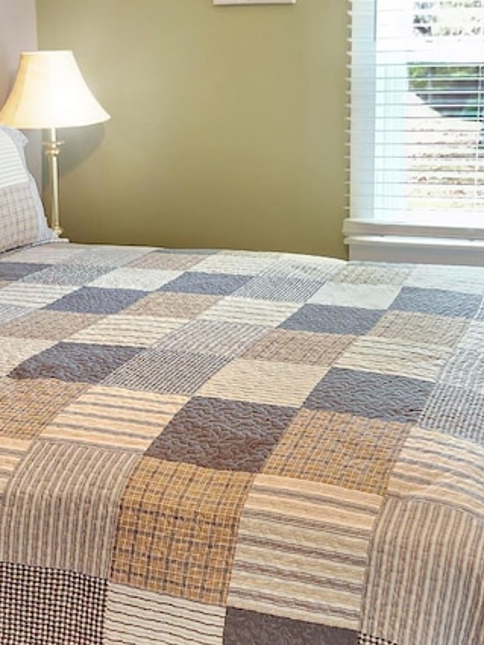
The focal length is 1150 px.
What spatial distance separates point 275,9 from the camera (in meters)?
4.15

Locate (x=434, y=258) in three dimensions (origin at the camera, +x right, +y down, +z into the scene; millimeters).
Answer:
(690, -232, 4202)

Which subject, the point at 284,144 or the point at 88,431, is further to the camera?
the point at 284,144

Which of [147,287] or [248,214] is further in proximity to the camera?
[248,214]

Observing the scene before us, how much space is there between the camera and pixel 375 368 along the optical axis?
7.54ft

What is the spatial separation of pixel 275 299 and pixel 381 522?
1227 millimetres

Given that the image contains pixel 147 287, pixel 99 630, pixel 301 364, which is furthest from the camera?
pixel 147 287

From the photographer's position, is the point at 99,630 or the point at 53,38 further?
the point at 53,38

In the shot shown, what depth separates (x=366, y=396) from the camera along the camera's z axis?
6.97 feet

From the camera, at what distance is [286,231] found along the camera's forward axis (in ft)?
14.3

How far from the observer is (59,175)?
4572 millimetres

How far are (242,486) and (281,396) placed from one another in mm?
366

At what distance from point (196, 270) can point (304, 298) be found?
44 centimetres

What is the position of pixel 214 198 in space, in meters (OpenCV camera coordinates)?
(-0.10, -0.48, 4.40)

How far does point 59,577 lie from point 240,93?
2.77 metres

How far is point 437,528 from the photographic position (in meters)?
1.70

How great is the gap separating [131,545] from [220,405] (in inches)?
15.0

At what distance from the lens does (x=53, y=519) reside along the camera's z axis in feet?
5.93

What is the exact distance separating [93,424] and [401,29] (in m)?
2.54

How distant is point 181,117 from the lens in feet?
14.3

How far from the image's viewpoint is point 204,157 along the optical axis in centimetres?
437

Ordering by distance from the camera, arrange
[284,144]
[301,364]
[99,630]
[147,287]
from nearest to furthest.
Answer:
[99,630] → [301,364] → [147,287] → [284,144]

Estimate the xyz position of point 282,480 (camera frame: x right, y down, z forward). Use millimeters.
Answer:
(62, 241, 1795)
